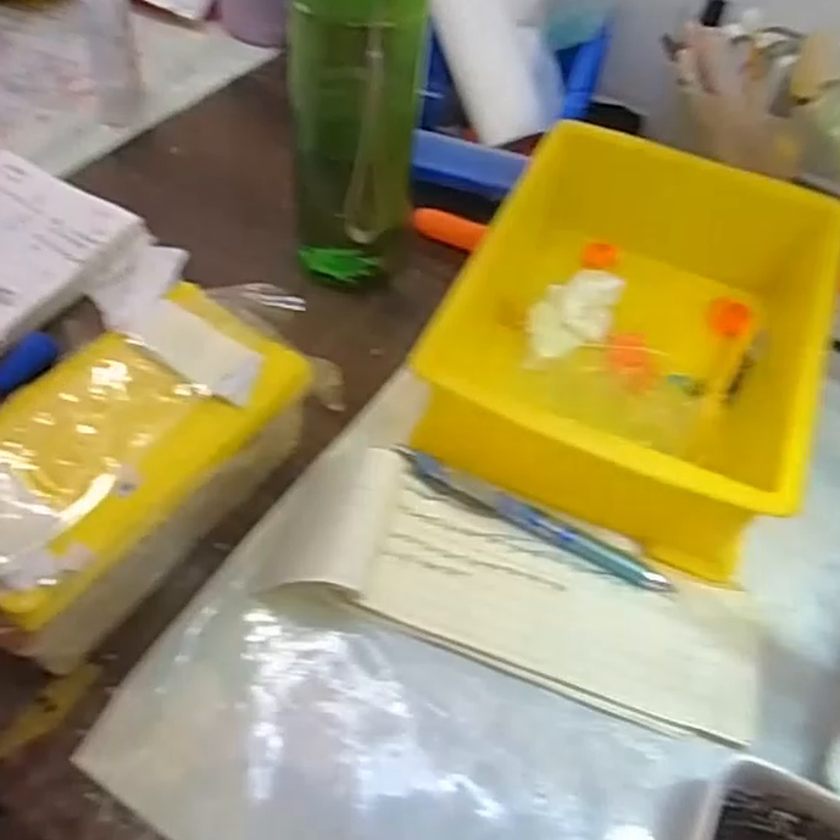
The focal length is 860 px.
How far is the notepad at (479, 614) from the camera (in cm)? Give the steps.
Endpoints: (291, 504), (759, 680)
True span: about 23.0 cm
Span in pixels = sqrt((759 - 291)^2 + (680 - 504)^2) = 500 px
Distance = focal length * true span / span in pixels = 860 * 23.0 / 500 = 39.6 cm
